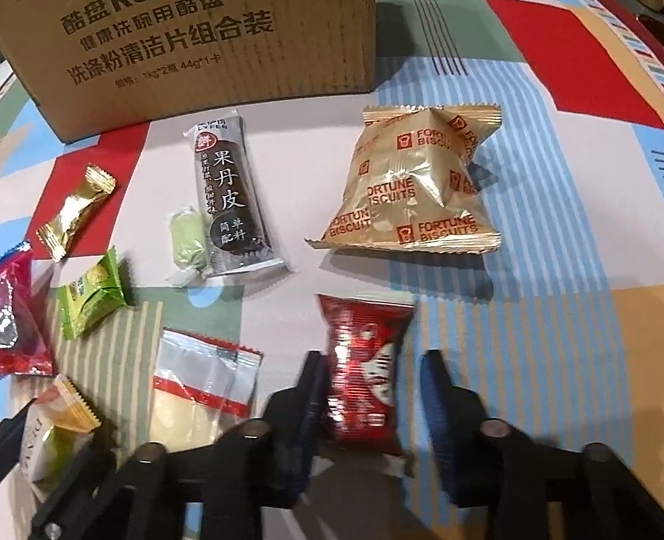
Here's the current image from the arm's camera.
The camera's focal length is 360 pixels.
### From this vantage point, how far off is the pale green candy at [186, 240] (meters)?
0.15 meters.

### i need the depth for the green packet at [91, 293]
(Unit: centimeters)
14 centimeters.

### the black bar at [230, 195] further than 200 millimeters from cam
No.

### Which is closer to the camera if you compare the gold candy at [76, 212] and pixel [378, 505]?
Pixel [378, 505].

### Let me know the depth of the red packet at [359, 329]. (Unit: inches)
5 inches.

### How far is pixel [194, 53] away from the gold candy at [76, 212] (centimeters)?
11 centimeters.

